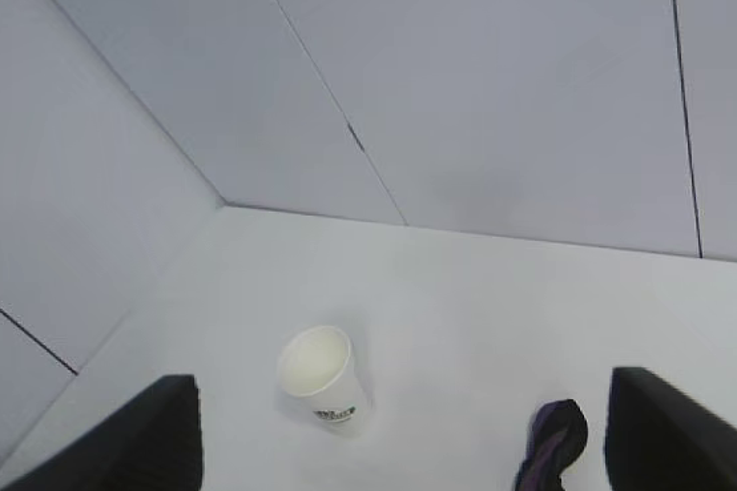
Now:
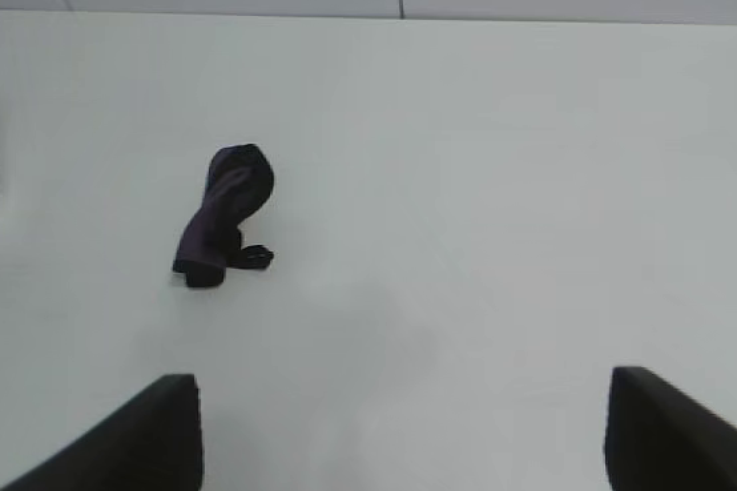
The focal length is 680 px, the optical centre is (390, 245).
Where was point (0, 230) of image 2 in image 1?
[375, 446]
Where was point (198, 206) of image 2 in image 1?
[525, 456]
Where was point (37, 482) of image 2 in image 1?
on the gripper
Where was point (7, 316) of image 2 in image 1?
out of view
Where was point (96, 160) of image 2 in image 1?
[440, 385]
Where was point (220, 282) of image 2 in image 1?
out of view
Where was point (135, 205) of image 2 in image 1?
[473, 438]
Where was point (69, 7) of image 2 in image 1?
[410, 221]
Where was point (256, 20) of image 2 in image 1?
[563, 240]
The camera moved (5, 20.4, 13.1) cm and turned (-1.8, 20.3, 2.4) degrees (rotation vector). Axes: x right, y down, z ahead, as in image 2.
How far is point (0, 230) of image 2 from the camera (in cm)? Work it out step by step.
In image 1: (375, 446)
Lens distortion: small
Without the rotation = (375, 446) rotated by (1.8, -20.3, -2.4) degrees = (132, 442)
Disparity in y = 442 - 230 = 212 px
Pixels from centre = 442 - 245 = 197 px
Depth = (focal length * move down - pixels from centre * move ahead) / disparity = (680 * 20.4 - 197 * 13.1) / 212 = (13872 - 2580.7) / 212 = 11291.3 / 212 = 53.3 cm
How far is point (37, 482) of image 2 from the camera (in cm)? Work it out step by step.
In image 1: it moves with the camera, so can't triangulate
Depth by eye: about 8.4 cm
